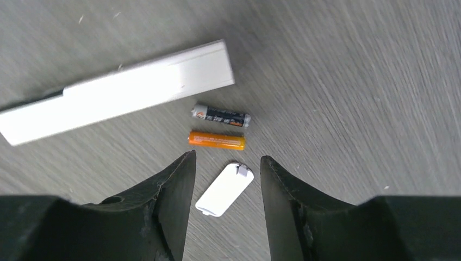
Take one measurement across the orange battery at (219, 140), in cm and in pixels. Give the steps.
Actual size: about 4.3 cm
Opposite edges: (188, 137), (244, 144)
Size in pixels = sqrt((244 - 188)^2 + (144 - 137)^2) = 56 px
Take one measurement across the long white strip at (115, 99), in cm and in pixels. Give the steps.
Actual size: about 2.5 cm
Opposite edges: (108, 74), (120, 115)
Size in pixels = sqrt((120 - 108)^2 + (115 - 74)^2) = 43 px
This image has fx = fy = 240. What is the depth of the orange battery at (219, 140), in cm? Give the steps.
Depth = focal length * actual size / size in pixels = 240 * 4.3 / 56 = 18.4 cm
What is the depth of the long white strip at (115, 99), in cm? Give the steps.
Depth = focal length * actual size / size in pixels = 240 * 2.5 / 43 = 14.0 cm
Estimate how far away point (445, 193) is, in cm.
22.6
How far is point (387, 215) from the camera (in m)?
0.033
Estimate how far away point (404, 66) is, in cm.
16.9
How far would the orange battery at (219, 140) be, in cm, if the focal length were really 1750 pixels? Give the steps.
Depth = focal length * actual size / size in pixels = 1750 * 4.3 / 56 = 134.4 cm
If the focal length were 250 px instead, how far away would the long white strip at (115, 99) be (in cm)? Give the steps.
Depth = focal length * actual size / size in pixels = 250 * 2.5 / 43 = 14.5 cm
